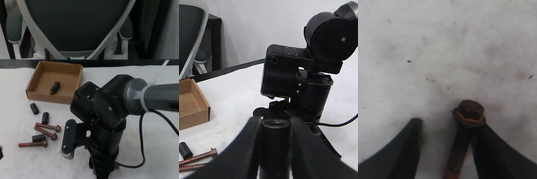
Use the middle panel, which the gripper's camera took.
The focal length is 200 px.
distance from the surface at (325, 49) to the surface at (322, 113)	11.7 inches.
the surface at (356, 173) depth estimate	2.6 inches.
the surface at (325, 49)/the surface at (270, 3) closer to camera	The surface at (325, 49).
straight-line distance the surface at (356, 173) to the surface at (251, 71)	27.1 inches.
